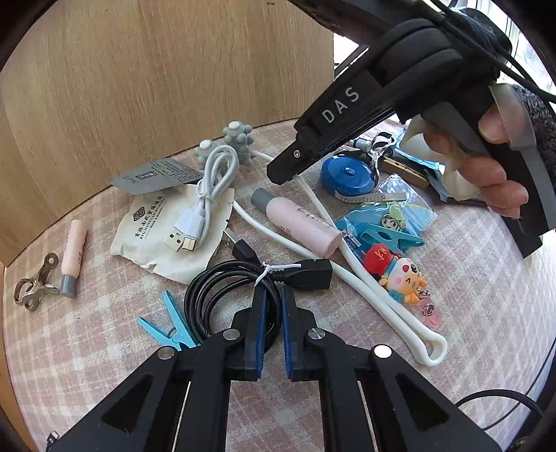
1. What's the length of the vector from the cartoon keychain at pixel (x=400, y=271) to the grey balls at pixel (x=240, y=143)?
0.146 metres
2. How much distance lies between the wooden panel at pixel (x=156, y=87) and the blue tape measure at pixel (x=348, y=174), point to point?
0.192 metres
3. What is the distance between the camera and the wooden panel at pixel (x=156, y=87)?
0.138 metres
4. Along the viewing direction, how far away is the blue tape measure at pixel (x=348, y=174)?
0.169 metres
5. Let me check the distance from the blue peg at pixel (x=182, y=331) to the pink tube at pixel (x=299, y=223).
0.097 metres
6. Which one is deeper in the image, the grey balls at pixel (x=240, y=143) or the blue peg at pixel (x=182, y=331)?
the grey balls
